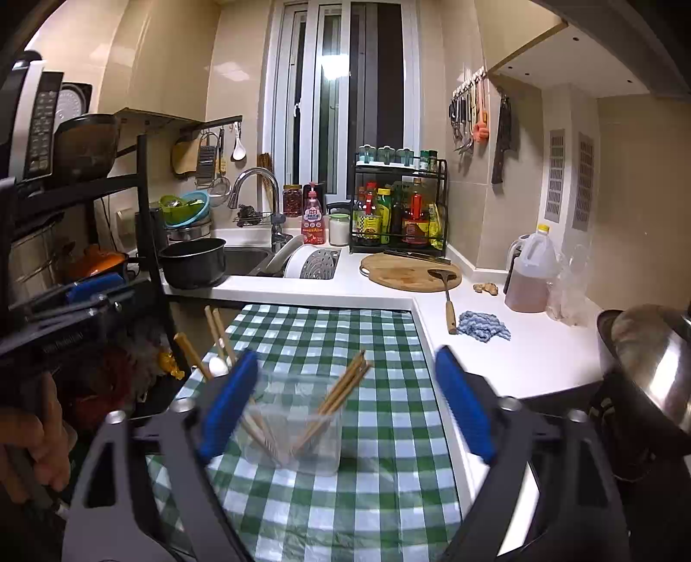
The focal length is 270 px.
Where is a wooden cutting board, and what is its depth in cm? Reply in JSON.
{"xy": [406, 274], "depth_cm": 82.0}
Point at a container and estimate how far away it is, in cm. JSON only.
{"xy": [536, 264], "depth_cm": 57.9}
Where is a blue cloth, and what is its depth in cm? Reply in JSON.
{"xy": [480, 327], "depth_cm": 52.3}
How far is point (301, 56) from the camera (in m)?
1.011
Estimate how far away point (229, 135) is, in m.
1.077
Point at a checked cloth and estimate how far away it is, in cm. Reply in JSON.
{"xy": [389, 504], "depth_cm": 25.2}
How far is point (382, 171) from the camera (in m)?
1.017
